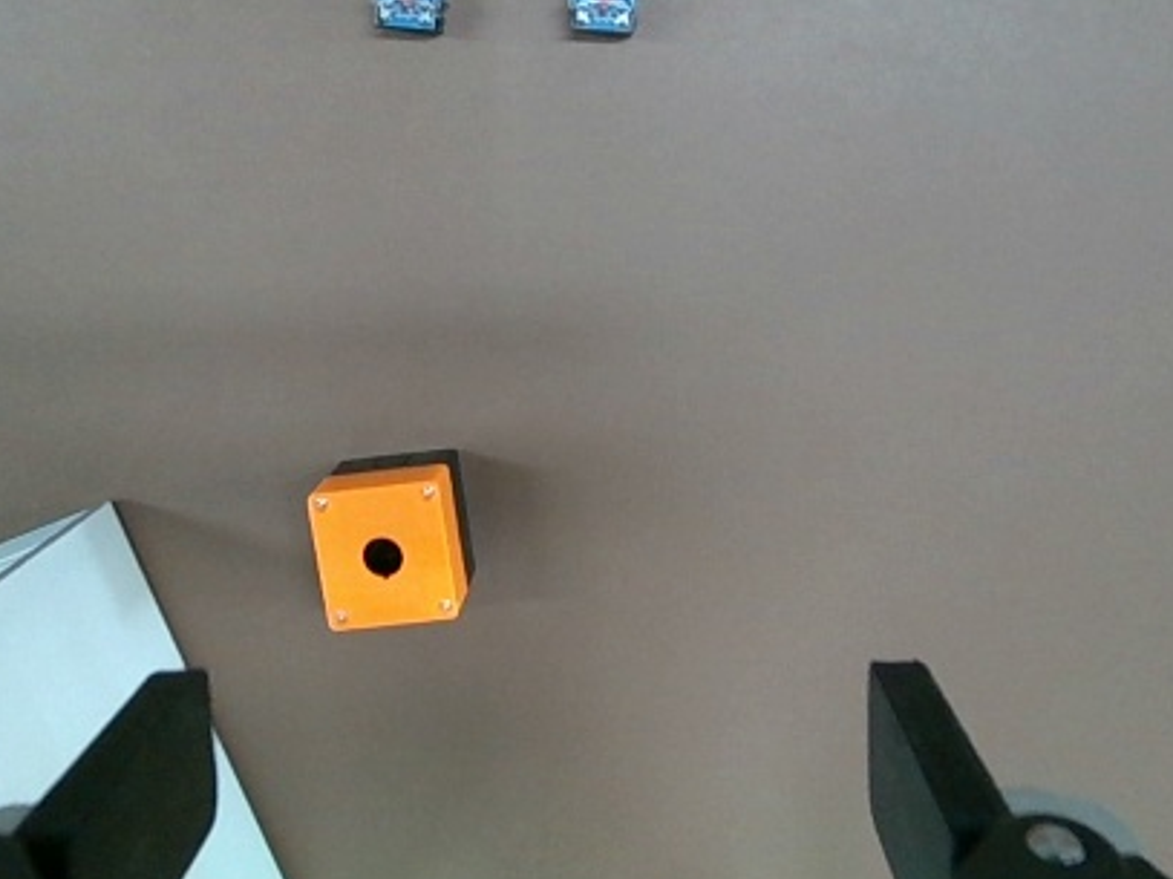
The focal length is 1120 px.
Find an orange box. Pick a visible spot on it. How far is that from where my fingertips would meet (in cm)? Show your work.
Where the fingertips would meet: at (541, 681), depth: about 16.4 cm
Orange box: at (393, 551), depth: about 60.8 cm
Ahead = object depth - fingertip depth = 60.8 - 16.4 = 44.4 cm
Right of the fingertips: about -11.0 cm
Down from the fingertips: about 9.1 cm
Distance = sqrt(ahead^2 + right^2 + down^2) = sqrt(44.4^2 + (-11.0)^2 + 9.1^2) = 46.6 cm
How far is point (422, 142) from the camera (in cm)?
62.9
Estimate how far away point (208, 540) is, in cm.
66.3
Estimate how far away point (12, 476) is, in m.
0.661
